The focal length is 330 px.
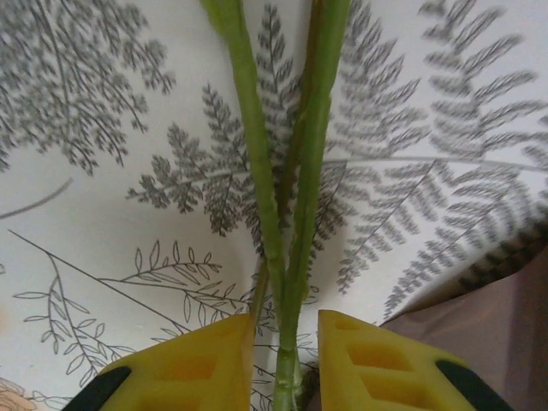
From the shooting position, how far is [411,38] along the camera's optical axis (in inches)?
2.89

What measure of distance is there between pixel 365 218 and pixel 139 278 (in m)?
0.064

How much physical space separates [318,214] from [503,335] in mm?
69

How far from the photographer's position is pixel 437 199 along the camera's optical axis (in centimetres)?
9.0

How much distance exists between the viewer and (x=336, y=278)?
0.098m

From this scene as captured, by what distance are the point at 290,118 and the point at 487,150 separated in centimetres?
5.2

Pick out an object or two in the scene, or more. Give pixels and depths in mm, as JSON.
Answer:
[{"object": "paper", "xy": [505, 325], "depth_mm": 99}]

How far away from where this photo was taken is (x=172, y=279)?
9.4 centimetres

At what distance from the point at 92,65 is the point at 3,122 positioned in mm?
25

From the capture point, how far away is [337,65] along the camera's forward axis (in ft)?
0.244

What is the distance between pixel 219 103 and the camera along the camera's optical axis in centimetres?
7.6

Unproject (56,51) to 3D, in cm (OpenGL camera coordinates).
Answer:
(-4.6, 3.2, -6.9)

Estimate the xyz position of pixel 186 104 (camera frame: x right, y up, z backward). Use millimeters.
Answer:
(-21, 23, -75)

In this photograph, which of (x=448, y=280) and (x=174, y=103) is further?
(x=448, y=280)

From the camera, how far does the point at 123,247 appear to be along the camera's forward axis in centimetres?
8.9

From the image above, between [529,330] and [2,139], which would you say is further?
[529,330]

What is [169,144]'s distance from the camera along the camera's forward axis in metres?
0.079
